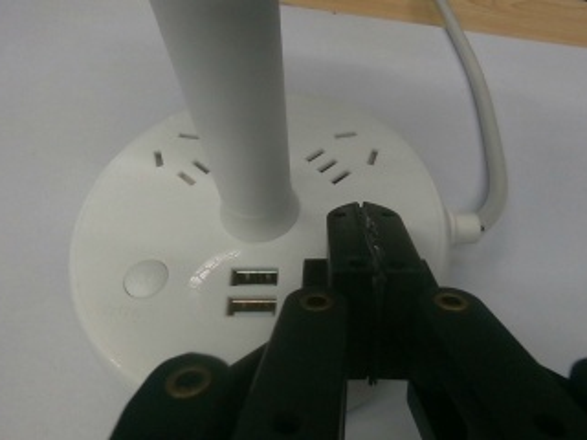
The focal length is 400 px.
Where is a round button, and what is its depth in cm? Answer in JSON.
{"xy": [145, 277], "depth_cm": 11.3}
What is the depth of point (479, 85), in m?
0.201
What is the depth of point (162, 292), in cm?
11.0
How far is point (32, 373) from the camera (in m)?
0.125
